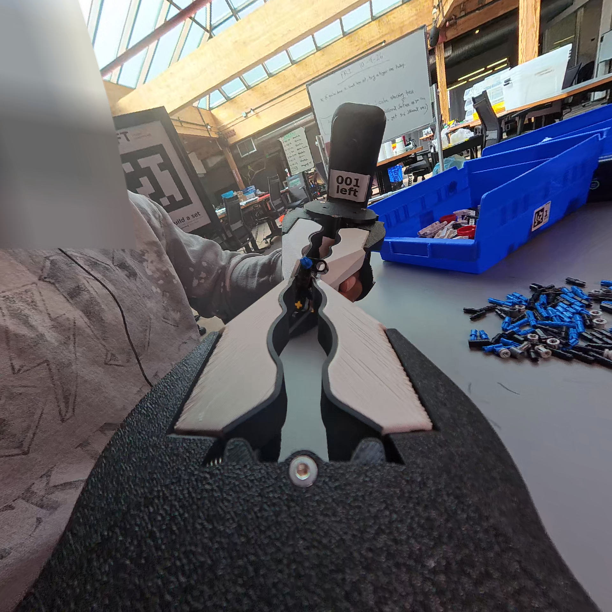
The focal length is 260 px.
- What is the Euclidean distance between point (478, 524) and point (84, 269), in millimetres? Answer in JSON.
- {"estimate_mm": 325}
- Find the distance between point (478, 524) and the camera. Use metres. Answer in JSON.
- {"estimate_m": 0.045}
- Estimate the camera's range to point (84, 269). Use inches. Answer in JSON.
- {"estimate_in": 9.7}
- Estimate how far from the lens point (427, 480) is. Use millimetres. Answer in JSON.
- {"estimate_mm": 51}
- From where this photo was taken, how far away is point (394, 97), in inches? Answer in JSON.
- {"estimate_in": 78.8}
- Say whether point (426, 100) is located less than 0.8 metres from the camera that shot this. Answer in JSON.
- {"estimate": false}
